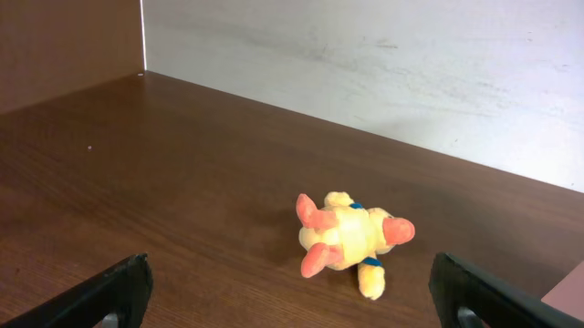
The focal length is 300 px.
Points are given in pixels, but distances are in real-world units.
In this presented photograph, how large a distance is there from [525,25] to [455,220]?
0.331 metres

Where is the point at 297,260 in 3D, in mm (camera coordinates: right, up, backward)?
(4, -100, -311)

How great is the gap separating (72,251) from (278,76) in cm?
47.2

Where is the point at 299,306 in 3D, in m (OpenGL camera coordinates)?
(0.006, -0.129, -0.267)

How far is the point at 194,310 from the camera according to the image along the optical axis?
24.9 centimetres

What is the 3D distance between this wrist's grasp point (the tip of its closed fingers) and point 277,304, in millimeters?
194

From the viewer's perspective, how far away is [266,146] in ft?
1.641

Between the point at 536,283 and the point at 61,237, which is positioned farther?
the point at 536,283

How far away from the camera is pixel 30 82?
0.498 m

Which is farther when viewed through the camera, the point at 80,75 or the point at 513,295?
the point at 80,75

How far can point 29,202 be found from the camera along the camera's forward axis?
31.8cm

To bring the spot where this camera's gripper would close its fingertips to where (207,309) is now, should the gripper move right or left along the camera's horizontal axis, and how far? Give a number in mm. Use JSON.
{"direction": "left", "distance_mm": 72}

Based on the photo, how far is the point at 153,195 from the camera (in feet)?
1.171

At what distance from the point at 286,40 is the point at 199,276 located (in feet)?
1.560

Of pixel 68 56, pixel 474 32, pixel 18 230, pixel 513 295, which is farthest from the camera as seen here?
pixel 68 56

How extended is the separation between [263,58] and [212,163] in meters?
0.291

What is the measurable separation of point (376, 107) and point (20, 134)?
58.5cm

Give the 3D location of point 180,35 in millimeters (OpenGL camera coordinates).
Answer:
(-251, 288, -653)

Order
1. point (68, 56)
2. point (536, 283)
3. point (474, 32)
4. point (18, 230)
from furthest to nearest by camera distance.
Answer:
point (68, 56) > point (474, 32) > point (536, 283) > point (18, 230)

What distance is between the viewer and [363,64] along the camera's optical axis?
0.561 metres

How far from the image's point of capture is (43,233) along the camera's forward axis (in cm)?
28.8

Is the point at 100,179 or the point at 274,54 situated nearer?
the point at 100,179

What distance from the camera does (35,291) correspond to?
24.1cm

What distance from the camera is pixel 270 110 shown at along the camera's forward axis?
63.1 centimetres

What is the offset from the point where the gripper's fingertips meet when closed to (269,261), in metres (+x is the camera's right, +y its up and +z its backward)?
(-0.024, -0.065, -0.209)

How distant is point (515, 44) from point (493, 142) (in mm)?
172

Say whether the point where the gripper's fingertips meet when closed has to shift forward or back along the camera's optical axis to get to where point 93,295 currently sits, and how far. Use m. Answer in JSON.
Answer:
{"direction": "back", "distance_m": 0.027}
